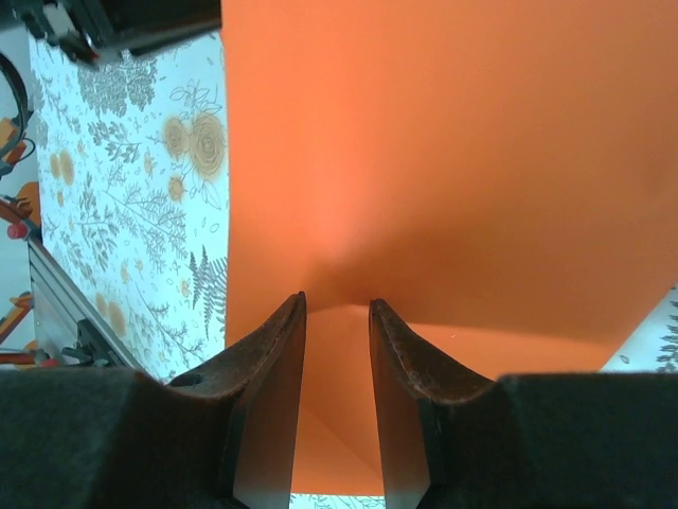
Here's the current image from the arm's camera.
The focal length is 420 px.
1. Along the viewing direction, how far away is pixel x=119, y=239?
409 millimetres.
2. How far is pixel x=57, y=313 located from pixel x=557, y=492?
700 millimetres.
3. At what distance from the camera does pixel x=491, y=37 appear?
125 millimetres.
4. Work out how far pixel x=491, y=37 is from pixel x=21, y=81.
644 millimetres.
